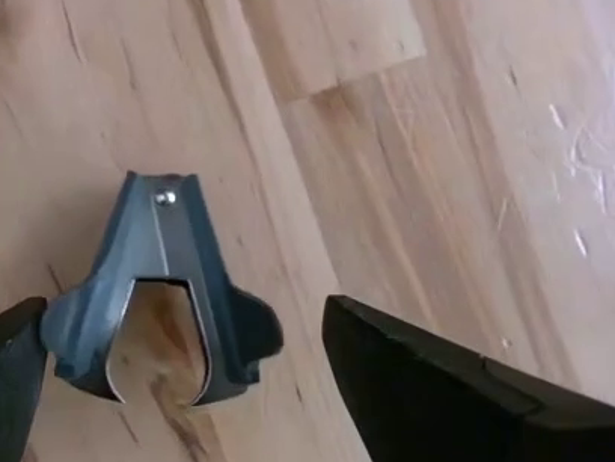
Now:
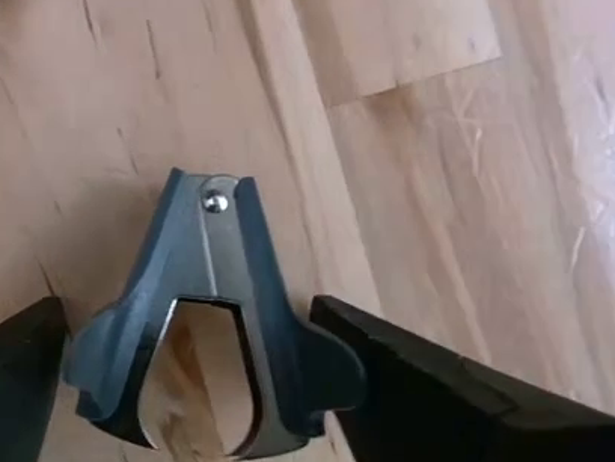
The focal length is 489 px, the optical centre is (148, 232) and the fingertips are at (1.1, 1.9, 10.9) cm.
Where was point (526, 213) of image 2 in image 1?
[456, 186]
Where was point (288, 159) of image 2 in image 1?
[248, 149]
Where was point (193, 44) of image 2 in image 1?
[162, 57]
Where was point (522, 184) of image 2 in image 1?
[451, 162]
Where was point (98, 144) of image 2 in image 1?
[85, 146]
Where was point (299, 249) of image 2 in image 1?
[260, 225]
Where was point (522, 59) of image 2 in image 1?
[445, 56]
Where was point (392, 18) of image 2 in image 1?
[331, 27]
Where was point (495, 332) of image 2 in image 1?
[433, 290]
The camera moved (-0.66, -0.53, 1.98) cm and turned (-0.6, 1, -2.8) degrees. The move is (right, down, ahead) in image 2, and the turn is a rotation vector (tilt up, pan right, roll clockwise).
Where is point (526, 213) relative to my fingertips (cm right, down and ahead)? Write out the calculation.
Same point in image 1: (456, 186)
Lens distortion: small
With the camera's turn undone = (456, 186) rotated by (0.6, -1, 2.8) degrees = (446, 196)
Parallax in x = 446 - 526 = -80 px
Pixels from centre = 446 - 148 = 298 px
Depth = (focal length * move right - pixels from centre * move ahead) / parallax = (489 * (-0.66) - 298 * 1.98) / (-80) = (-322.74 - 590.04) / (-80) = -912.78 / (-80) = 11.4 cm
Right of the camera = (x - centre x) * depth / focal length = (526 - 148) * 11.4 / 489 = 8.8 cm
Down from the camera = (y - centre y) * depth / focal length = (213 - 232) * 11.4 / 489 = -0.4 cm
Offset = (right, down, depth) - fingertips = (8.8, -0.4, 11.4) - (1.1, 1.9, 10.9) = (7.7, -2.3, 0.5) cm
If I closed now, would that point be between the fingertips? no
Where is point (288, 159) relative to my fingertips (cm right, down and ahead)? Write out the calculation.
Same point in image 1: (248, 149)
Lens distortion: small
With the camera's turn undone = (248, 149) rotated by (0.6, -1, 2.8) degrees = (243, 149)
Parallax in x = 243 - 288 = -45 px
Pixels from centre = 243 - 148 = 95 px
Depth = (focal length * move right - pixels from centre * move ahead) / parallax = (489 * (-0.66) - 95 * 1.98) / (-45) = (-322.74 - 188.1) / (-45) = -510.84 / (-45) = 11.4 cm
Right of the camera = (x - centre x) * depth / focal length = (288 - 148) * 11.4 / 489 = 3.3 cm
Down from the camera = (y - centre y) * depth / focal length = (159 - 232) * 11.4 / 489 = -1.7 cm
Offset = (right, down, depth) - fingertips = (3.3, -1.7, 11.4) - (1.1, 1.9, 10.9) = (2.2, -3.6, 0.5) cm
If I closed now, would that point be between the fingertips? no
